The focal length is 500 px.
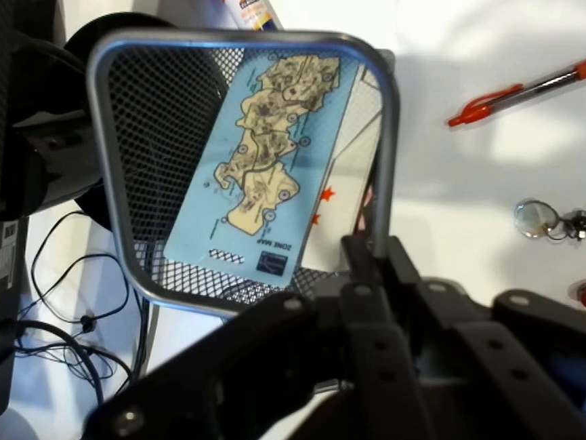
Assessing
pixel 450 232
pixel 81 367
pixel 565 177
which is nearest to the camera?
pixel 565 177

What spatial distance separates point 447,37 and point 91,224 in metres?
0.374

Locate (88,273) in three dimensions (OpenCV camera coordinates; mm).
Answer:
(-217, 57, 522)

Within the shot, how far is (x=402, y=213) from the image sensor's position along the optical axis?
412 millimetres

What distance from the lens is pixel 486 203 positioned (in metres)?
0.391

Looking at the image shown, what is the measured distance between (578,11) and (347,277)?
302 millimetres

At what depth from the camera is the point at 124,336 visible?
1.762 feet

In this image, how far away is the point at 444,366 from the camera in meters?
0.109

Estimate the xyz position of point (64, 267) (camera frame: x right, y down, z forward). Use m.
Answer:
(-0.247, 0.051, 0.530)

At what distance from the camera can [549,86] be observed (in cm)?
34.9

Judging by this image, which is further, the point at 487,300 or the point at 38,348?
the point at 38,348

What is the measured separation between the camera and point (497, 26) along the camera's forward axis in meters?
0.351

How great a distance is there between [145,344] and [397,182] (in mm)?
322

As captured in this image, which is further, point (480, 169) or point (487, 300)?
point (487, 300)

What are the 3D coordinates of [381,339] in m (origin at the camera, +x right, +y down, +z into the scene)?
(0.018, 0.024, 0.100)

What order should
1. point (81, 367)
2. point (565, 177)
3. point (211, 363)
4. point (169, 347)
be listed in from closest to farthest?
point (211, 363) < point (565, 177) < point (169, 347) < point (81, 367)

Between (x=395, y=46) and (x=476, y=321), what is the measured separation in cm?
30.5

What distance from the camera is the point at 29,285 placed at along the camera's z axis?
54.9cm

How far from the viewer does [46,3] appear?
435mm

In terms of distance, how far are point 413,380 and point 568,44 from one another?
0.337 meters

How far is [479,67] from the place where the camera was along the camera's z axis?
36.2 cm

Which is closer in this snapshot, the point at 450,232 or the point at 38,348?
the point at 450,232

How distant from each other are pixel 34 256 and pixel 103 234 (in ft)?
0.325
